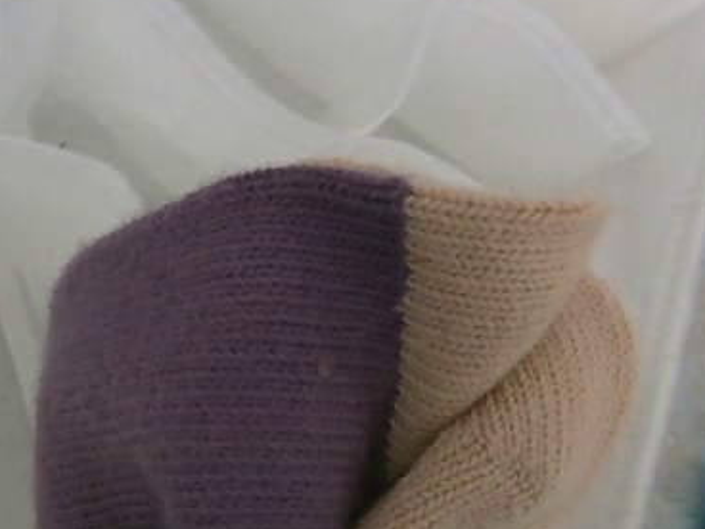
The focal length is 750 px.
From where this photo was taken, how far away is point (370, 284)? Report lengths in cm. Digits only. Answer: 8
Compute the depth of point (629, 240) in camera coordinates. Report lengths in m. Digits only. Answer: 0.23
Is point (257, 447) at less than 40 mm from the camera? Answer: no
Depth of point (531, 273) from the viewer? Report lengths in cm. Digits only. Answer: 8
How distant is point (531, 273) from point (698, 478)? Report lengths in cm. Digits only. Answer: 31
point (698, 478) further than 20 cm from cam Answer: yes
